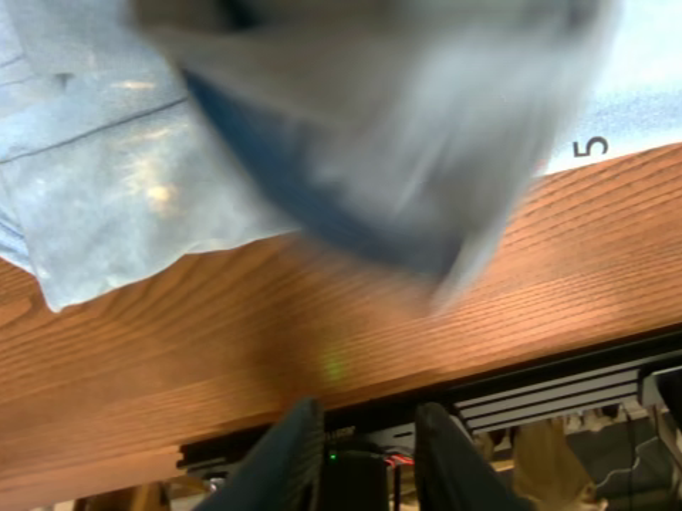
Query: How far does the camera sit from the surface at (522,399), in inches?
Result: 13.2
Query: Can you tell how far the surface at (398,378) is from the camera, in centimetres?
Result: 34.5
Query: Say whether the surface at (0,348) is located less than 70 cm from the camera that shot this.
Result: Yes
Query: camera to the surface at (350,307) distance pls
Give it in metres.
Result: 0.285
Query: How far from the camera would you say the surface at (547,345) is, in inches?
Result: 12.5
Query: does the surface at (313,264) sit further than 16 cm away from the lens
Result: Yes
